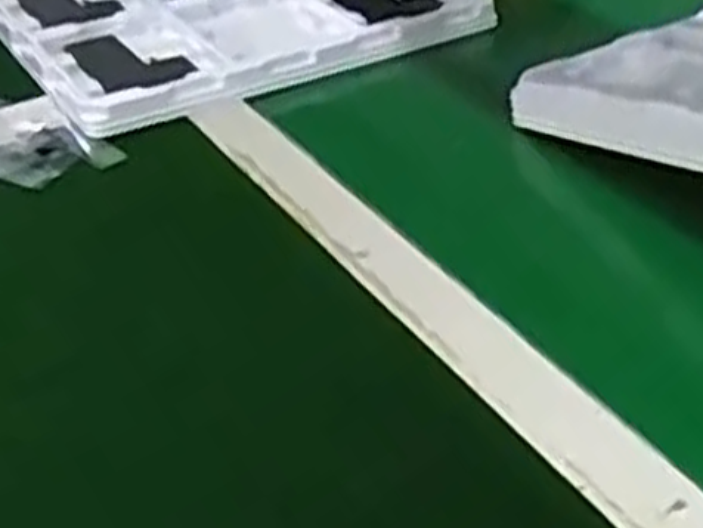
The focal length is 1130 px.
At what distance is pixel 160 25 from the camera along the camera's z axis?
0.894 m

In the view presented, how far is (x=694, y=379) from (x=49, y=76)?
0.512 meters

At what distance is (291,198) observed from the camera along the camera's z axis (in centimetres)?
66.5

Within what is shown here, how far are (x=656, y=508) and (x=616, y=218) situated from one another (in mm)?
346

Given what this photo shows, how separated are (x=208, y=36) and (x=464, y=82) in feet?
0.689

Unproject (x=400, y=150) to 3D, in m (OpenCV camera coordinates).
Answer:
(0.043, -0.095, 0.963)

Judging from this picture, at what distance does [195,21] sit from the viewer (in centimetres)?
87.0

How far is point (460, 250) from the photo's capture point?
1079 millimetres

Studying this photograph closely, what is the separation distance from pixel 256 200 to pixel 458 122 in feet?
1.115

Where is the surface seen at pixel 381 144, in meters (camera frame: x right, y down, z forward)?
(0.026, -0.098, 0.941)

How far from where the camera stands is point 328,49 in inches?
31.62

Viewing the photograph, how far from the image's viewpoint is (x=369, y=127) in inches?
36.13

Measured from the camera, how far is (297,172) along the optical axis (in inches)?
26.39

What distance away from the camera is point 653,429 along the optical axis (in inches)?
32.69

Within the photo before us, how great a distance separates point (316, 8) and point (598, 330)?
33.6cm

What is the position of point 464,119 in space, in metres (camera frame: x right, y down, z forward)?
(0.097, -0.122, 0.968)

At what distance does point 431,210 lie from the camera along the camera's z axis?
1049 millimetres

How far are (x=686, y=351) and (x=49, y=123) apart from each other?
0.467m
